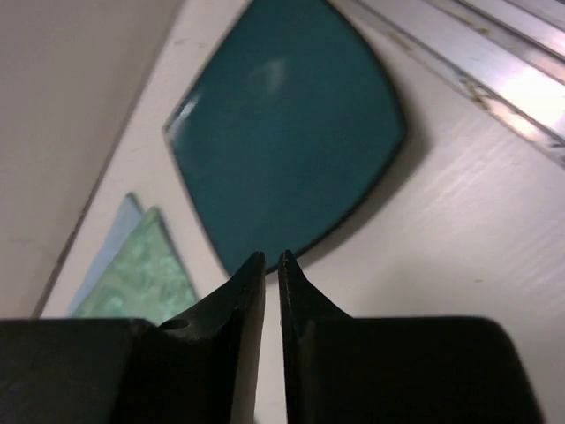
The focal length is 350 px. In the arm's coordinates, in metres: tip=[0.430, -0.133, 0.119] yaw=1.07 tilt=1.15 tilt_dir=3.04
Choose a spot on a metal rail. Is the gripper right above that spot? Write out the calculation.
Metal rail: at (494, 71)
Going straight down, the gripper lands at: (367, 258)
Offset right in the image ≈ 0.076 m
Offset up in the image ≈ 0.093 m
Image right, in the arm's axes = (cos(yaw), sin(yaw)) = (cos(1.07), sin(1.07)) = (0.480, 0.877)
Image up, in the arm's axes = (-sin(yaw), cos(yaw)) = (-0.877, 0.480)
Move = offset right × image right + offset up × image up = 0.076 × (0.480, 0.877) + 0.093 × (-0.877, 0.480) = (-0.045, 0.111) m
Goal = tip + move = (0.430, -0.133) + (-0.045, 0.111) = (0.385, -0.022) m
Length of the move = √((-0.045)² + 0.111²) = 0.120 m
Lined up (within 0.02 m)? 0.120 ≥ 0.02, so no
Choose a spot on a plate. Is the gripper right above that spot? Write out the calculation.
Plate: at (291, 124)
Going straight down, the gripper lands at: (367, 258)
Offset right in the image ≈ -0.043 m
Offset up in the image ≈ 0.091 m
Image right, in the arm's axes = (cos(yaw), sin(yaw)) = (cos(1.07), sin(1.07)) = (0.480, 0.877)
Image up, in the arm's axes = (-sin(yaw), cos(yaw)) = (-0.877, 0.480)
Move = offset right × image right + offset up × image up = -0.043 × (0.480, 0.877) + 0.091 × (-0.877, 0.480) = (-0.100, 0.006) m
Goal = tip + move = (0.430, -0.133) + (-0.100, 0.006) = (0.330, -0.127) m
Length of the move = √((-0.100)² + 0.006²) = 0.100 m
Lined up (within 0.02 m)? 0.100 ≥ 0.02, so no
